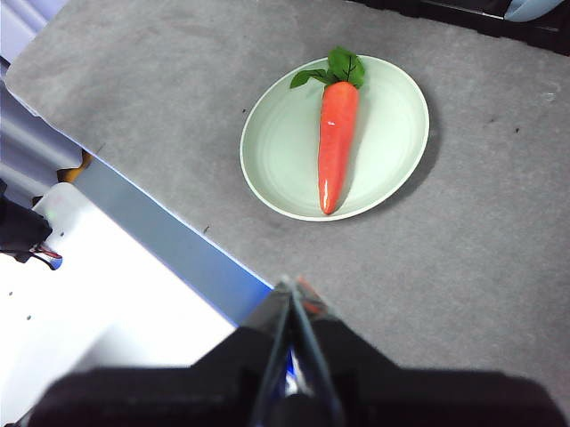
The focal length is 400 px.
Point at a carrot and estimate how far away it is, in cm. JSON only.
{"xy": [343, 79], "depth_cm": 43.6}
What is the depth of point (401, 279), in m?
0.362
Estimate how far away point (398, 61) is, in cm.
45.5
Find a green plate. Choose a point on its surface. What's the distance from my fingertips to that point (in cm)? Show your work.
Where the fingertips would meet: pixel (291, 289), depth ≈ 13.4 cm
Green plate: pixel (280, 137), depth ≈ 46.5 cm
Ahead = object depth - fingertip depth = 46.5 - 13.4 = 33.1 cm
Right of the fingertips ≈ -1.4 cm
Down from the fingertips ≈ -11.3 cm
Distance = √(ahead² + right² + down²) = √(33.1² + (-1.4)² + (-11.3)²) = 35.0 cm
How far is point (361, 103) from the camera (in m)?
0.448
